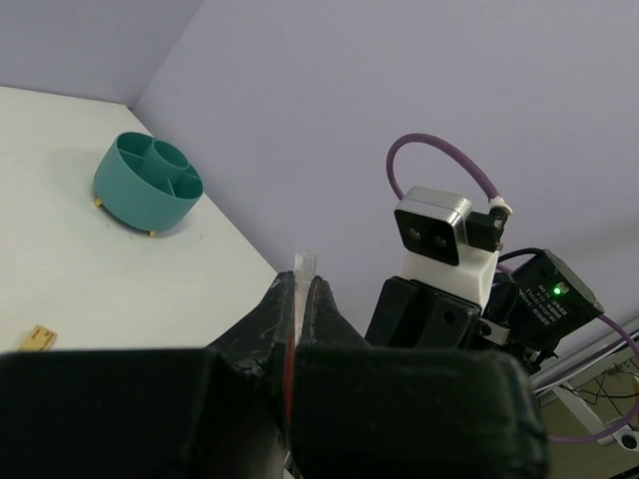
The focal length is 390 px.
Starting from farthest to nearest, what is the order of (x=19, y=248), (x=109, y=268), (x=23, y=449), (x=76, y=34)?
(x=76, y=34)
(x=109, y=268)
(x=19, y=248)
(x=23, y=449)

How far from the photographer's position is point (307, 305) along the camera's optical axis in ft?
0.364

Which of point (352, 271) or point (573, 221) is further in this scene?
point (352, 271)

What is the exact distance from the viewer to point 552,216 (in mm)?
690

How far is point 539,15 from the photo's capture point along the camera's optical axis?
0.628 metres

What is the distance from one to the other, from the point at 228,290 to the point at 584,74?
687mm

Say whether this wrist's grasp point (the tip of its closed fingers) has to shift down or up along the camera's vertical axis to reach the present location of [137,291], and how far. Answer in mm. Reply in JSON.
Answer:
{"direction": "down", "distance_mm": 49}

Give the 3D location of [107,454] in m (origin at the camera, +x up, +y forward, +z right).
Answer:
(-0.016, 0.029, -0.016)

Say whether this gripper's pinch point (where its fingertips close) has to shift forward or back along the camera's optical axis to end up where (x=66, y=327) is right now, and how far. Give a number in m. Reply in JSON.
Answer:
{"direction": "forward", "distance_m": 0.272}

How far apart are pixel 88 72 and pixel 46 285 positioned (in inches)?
18.60

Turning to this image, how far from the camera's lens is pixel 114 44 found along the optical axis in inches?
27.96

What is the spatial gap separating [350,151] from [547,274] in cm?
55.3

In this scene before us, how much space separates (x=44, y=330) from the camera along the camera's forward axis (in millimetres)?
391

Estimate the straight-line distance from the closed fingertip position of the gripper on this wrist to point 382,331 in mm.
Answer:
104

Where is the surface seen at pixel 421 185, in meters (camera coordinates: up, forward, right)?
(0.110, 0.739, 0.193)

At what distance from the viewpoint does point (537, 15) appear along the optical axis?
2.065 ft

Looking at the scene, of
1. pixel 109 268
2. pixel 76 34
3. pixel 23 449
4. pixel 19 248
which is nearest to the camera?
pixel 23 449

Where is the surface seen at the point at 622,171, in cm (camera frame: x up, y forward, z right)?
(11.9, 64.2, 50.2)

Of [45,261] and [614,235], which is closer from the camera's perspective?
[45,261]

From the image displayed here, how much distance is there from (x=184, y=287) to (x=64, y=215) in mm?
189

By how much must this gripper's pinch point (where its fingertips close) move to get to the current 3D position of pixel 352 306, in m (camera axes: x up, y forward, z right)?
(-0.120, 0.690, 0.077)

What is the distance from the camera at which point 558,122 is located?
654 mm

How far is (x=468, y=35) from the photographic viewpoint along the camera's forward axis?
2.183ft

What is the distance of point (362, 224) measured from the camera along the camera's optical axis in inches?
31.26

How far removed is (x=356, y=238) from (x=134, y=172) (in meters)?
0.428

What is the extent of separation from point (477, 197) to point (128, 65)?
2.382ft

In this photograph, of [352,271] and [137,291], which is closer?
[137,291]
